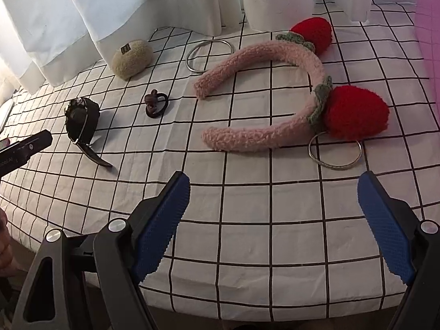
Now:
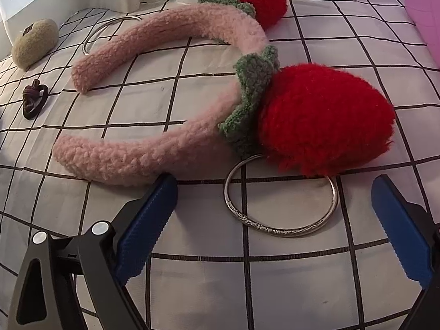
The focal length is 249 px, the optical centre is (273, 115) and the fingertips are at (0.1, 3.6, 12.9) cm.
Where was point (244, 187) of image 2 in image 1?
[317, 147]
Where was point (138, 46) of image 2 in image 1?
[238, 67]
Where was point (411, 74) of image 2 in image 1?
[409, 83]
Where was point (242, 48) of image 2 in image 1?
[310, 72]
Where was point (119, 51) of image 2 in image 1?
[227, 71]
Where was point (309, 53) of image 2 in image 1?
[347, 71]
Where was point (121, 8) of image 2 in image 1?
[207, 32]
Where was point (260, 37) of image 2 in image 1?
[321, 69]
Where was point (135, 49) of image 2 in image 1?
[236, 69]
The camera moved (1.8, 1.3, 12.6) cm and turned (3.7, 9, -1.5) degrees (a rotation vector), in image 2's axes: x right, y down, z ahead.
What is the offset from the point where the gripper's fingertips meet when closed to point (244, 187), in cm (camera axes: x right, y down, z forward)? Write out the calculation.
In image 1: (317, 147)
Lens distortion: small
Without the rotation = (317, 147) rotated by (-3.7, -9, 1.5) degrees = (277, 164)
Disparity in x = 277 − 244 = 33 px
Pixels from centre = 277 − 273 = 4 px
Depth = (focal length × move right − pixels from centre × move ahead) ÷ disparity = (249 × 1.8 − 4 × 12.6) ÷ 33 = (448.2 − 50.4) ÷ 33 = 397.8 ÷ 33 = 12.1 cm
Right of the camera = (x − centre x) × depth ÷ focal length = (244 − 273) × 12.1 ÷ 249 = -1.4 cm
Down from the camera = (y − centre y) × depth ÷ focal length = (187 − 115) × 12.1 ÷ 249 = 3.5 cm
From the fingertips = (right, down, depth) − fingertips = (-1.4, 3.5, 12.1) − (0.1, 3.6, 12.9) = (-1.5, -0.1, -0.8) cm
Between the fingers? yes
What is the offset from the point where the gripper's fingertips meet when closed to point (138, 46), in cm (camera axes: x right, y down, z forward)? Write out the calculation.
In image 1: (238, 67)
Lens distortion: too large to triangulate
Depth ≈ 17.3 cm
Right of the camera ≈ -10.9 cm
Down from the camera ≈ -5.6 cm
From the fingertips = (right, down, depth) − fingertips = (-10.9, -5.6, 17.3) − (0.1, 3.6, 12.9) = (-11.0, -9.2, 4.4) cm
Between the fingers? no
